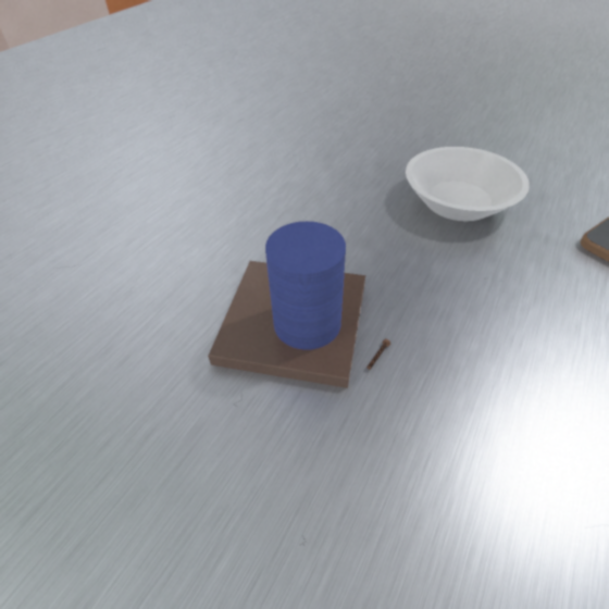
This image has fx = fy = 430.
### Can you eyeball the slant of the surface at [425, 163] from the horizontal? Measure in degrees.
52

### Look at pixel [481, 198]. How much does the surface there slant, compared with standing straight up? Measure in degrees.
90

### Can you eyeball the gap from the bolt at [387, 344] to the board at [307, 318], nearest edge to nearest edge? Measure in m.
0.009

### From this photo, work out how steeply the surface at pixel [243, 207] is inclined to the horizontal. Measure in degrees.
0

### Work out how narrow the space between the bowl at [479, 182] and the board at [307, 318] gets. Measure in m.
0.086

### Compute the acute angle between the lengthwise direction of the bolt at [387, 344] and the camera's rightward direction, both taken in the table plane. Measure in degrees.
55

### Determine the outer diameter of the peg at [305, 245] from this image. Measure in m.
0.041

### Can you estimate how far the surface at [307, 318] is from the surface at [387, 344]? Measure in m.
0.060

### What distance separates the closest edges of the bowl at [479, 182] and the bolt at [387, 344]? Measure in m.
0.123

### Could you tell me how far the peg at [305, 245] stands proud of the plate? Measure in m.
0.061

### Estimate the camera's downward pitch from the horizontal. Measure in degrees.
48

